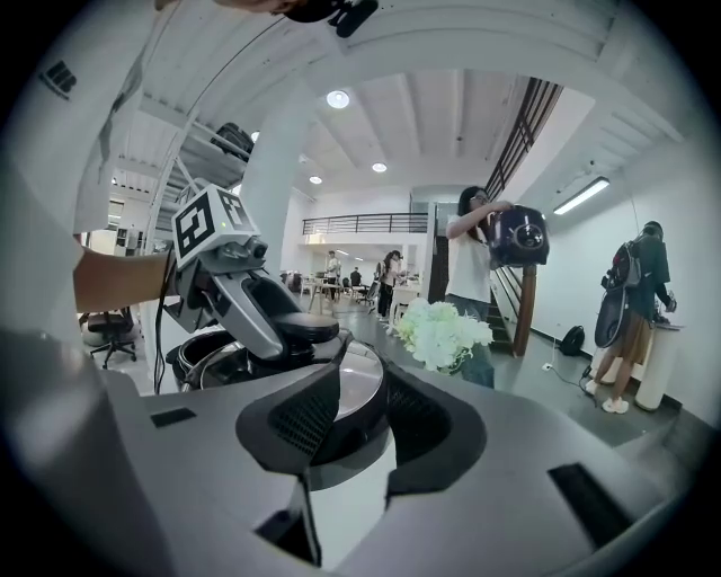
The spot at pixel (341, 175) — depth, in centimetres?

It's roughly 713.1 cm from the lens.

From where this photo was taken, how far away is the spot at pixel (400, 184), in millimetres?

About 6327 mm from the camera.

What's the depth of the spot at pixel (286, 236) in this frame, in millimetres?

It's roughly 6637 mm from the lens.

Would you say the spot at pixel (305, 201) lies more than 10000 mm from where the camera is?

nope

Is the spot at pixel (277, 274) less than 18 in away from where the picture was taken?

nope

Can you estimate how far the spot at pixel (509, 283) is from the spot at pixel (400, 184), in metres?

approx 5.678 m

